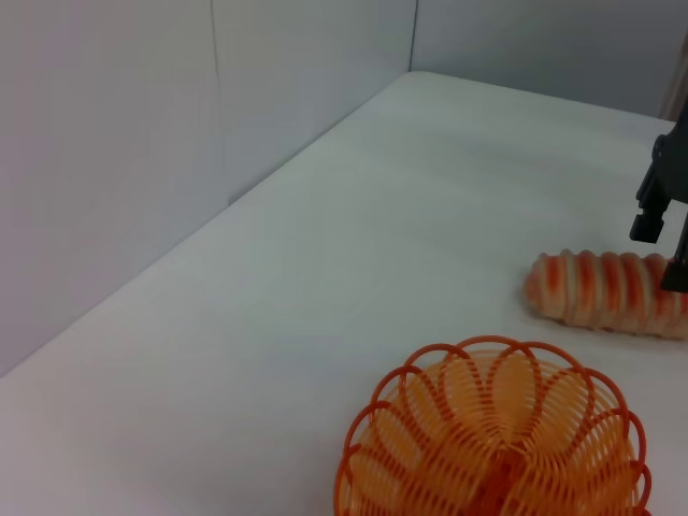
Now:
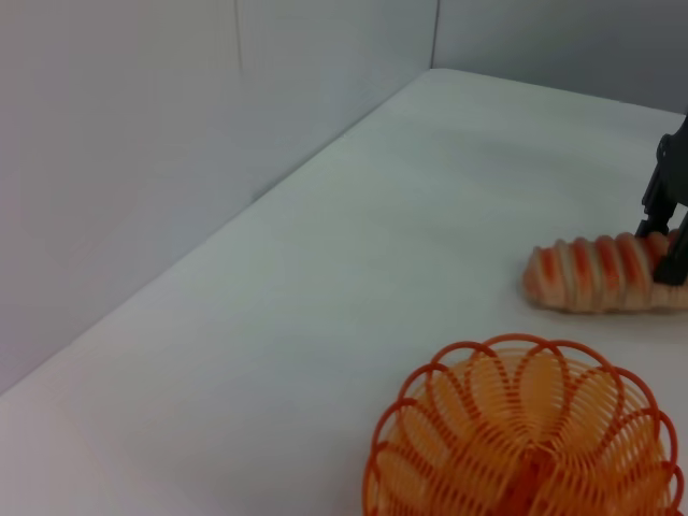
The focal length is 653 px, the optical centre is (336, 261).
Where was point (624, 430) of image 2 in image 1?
[594, 430]
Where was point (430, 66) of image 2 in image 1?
[408, 68]
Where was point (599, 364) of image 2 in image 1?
[570, 366]
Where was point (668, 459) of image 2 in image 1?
[636, 458]
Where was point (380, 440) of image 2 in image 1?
[352, 443]
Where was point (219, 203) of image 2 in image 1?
[197, 204]
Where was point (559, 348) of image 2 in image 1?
[531, 350]
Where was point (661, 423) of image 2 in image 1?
[630, 422]
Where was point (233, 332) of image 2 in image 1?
[209, 334]
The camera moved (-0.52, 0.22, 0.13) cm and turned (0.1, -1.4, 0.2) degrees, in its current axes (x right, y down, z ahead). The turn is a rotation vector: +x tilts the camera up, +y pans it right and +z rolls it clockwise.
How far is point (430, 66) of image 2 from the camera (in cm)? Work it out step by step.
Same point in image 1: (408, 68)
Lens distortion: small
Corrected for the turn = (408, 68) rotated by (-0.1, 1.4, -0.2) degrees = (423, 68)
Shift in x = 423 − 430 = -7 px, too small to triangulate
Depth by eye ≈ 89.7 cm
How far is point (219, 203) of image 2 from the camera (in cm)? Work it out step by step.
Same point in image 1: (197, 204)
Lens distortion: small
Corrected for the turn = (197, 204) rotated by (-0.1, 1.4, -0.2) degrees = (213, 206)
Shift in x = 213 − 219 = -6 px, too small to triangulate
Depth by eye ≈ 55.4 cm
